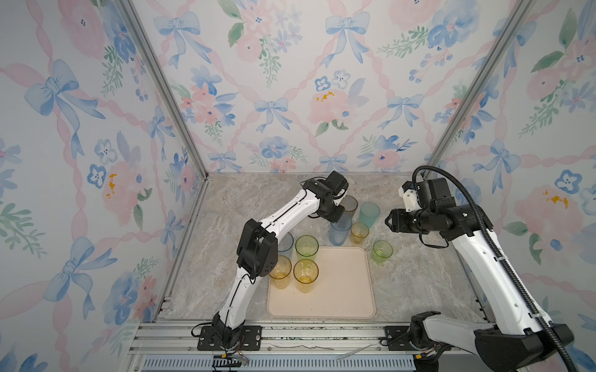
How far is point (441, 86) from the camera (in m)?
0.934
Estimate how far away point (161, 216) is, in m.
0.917
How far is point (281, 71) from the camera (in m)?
0.891
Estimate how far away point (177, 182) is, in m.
1.034
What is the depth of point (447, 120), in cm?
104.9
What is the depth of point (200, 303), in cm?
82.6
